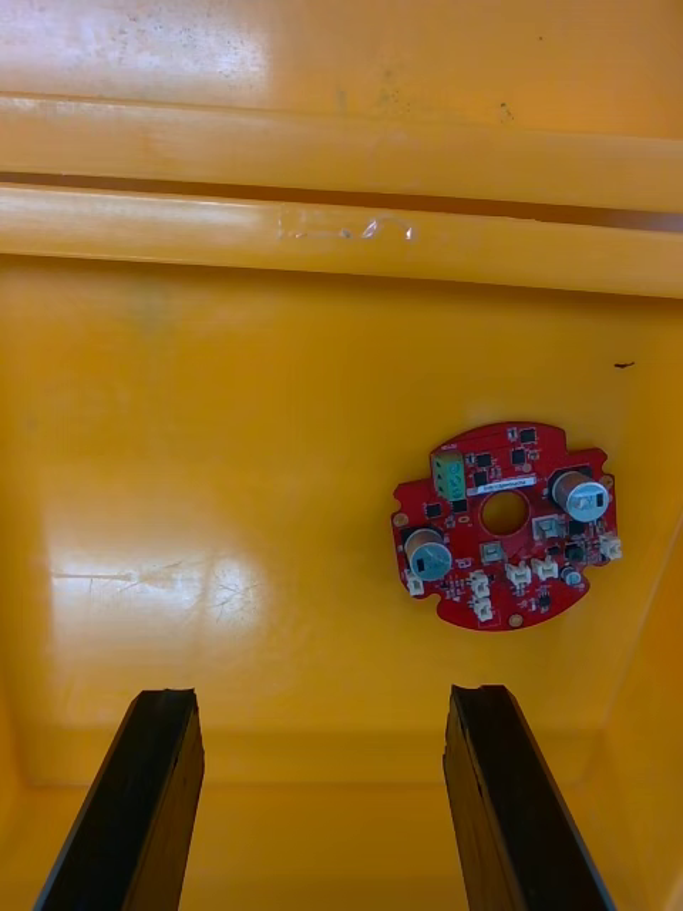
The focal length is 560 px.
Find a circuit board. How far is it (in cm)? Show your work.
Pixel: (504, 524)
Endpoints: (393, 538), (615, 514)
Size in pixels = sqrt((615 - 393)^2 + (538 - 514)^2) = 223 px
Real size ≈ 9.2 cm
Depth = focal length * real size / size in pixels = 560 * 9.2 / 223 = 23.1 cm
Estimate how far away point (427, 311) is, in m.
0.201
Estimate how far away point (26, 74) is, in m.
0.168
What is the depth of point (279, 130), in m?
0.120
